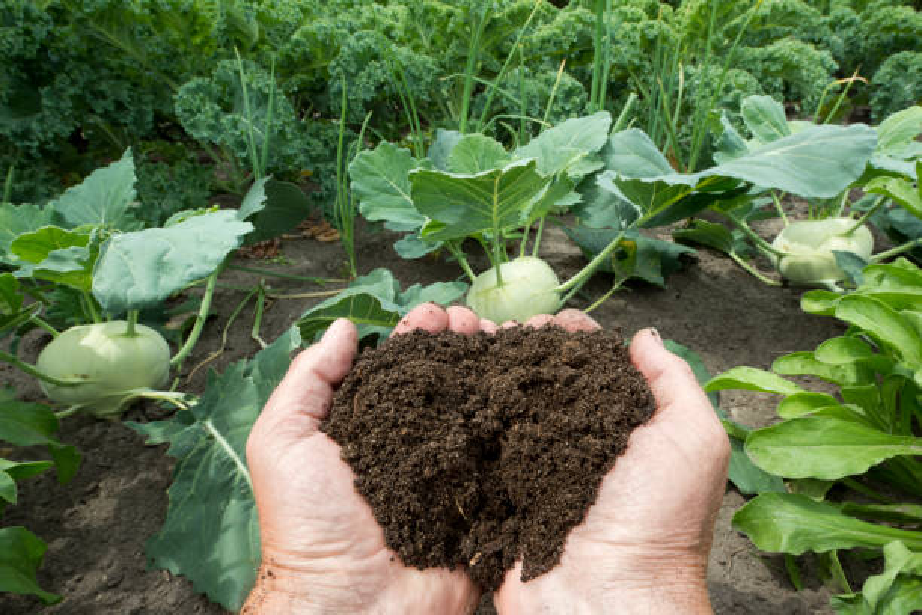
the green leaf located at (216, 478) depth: 49.6 cm
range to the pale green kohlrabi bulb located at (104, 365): 56.1 cm
